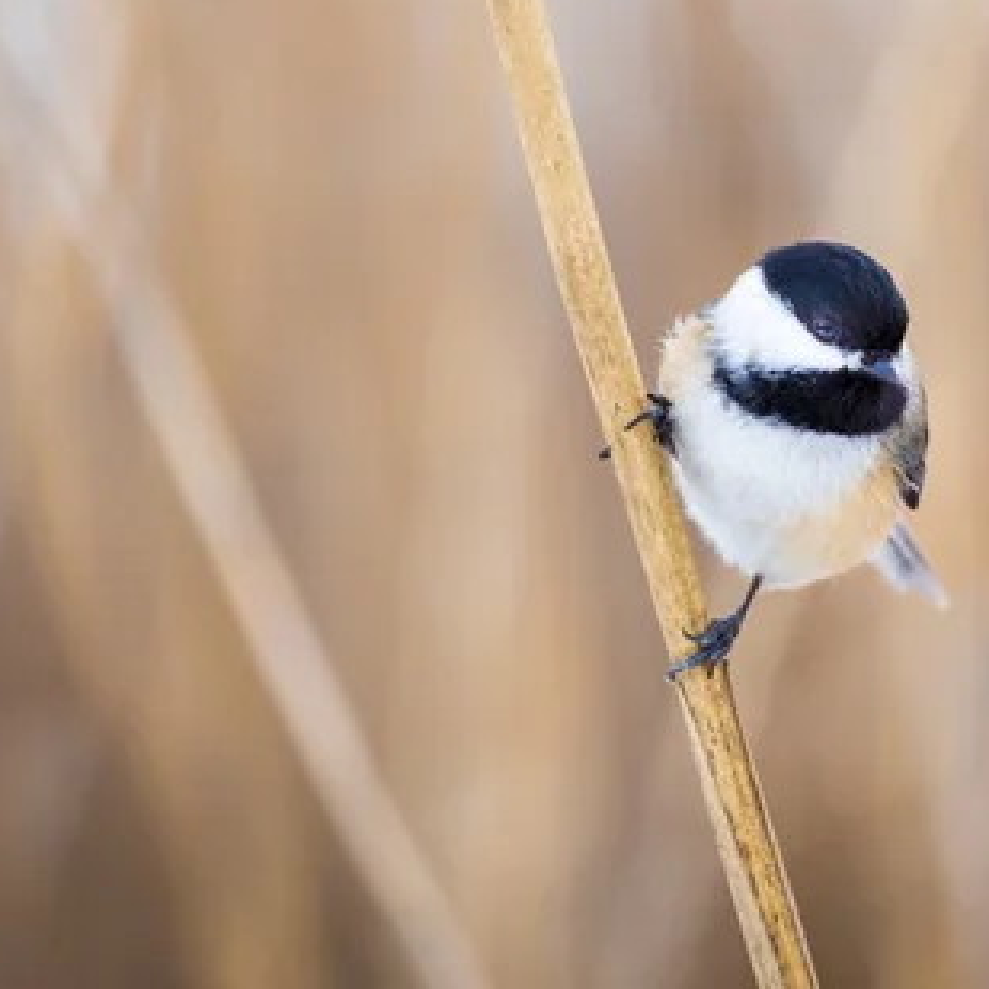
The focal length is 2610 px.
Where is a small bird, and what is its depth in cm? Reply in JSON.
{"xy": [795, 427], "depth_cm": 49.9}
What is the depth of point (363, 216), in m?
0.645
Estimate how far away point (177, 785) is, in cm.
59.5
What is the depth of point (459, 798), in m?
0.630
